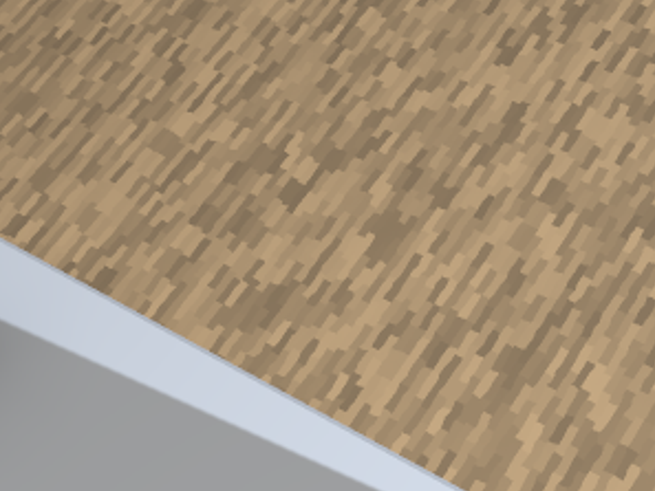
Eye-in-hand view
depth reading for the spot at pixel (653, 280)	1.23 metres
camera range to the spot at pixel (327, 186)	1.34 metres
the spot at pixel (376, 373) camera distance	1.22 metres
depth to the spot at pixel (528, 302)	1.24 metres
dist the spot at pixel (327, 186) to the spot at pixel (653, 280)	0.32 metres
